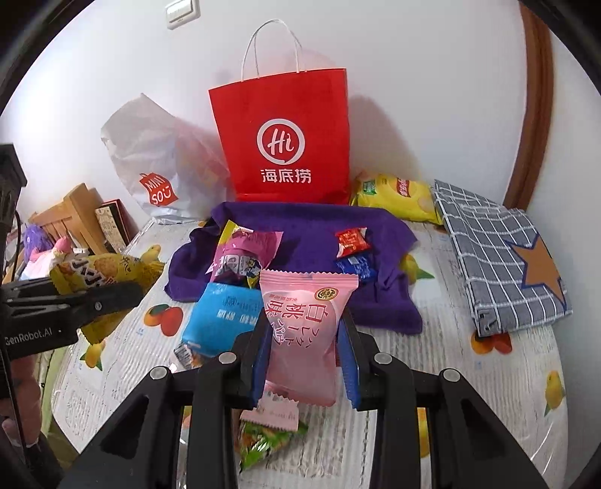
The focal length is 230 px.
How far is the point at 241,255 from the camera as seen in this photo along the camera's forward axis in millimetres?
308

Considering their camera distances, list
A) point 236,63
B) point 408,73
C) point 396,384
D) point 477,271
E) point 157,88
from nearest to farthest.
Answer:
point 396,384
point 477,271
point 408,73
point 236,63
point 157,88

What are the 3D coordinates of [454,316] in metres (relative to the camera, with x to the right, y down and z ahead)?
(0.207, 0.084, 0.265)

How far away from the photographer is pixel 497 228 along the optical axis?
0.358 meters

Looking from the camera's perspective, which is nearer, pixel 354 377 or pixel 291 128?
pixel 354 377

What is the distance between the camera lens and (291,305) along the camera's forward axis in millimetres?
111

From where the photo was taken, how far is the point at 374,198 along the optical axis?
16.10 inches

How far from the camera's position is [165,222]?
0.489 meters

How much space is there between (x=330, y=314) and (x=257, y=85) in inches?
13.73

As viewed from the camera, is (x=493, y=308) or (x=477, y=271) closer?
(x=493, y=308)

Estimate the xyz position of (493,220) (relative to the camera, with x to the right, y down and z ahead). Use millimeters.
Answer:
(405, -75, 373)

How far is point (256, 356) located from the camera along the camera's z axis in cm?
7.9

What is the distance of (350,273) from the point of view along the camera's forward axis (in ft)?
1.013

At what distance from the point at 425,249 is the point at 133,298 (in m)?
0.402

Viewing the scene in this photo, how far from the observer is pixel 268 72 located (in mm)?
358

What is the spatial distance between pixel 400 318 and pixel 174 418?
0.263m

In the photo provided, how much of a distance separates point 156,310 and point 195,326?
0.149m

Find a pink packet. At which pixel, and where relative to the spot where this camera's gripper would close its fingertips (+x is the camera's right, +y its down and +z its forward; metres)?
[304,324], offset (-0.001, -0.005, -0.025)
